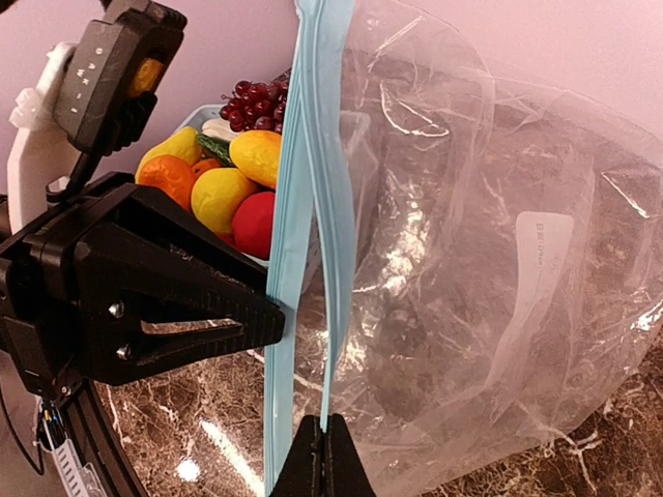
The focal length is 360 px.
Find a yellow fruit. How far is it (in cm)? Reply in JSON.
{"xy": [254, 149], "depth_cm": 34.5}
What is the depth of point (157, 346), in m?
0.13
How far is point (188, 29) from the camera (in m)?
0.52
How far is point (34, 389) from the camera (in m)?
0.10
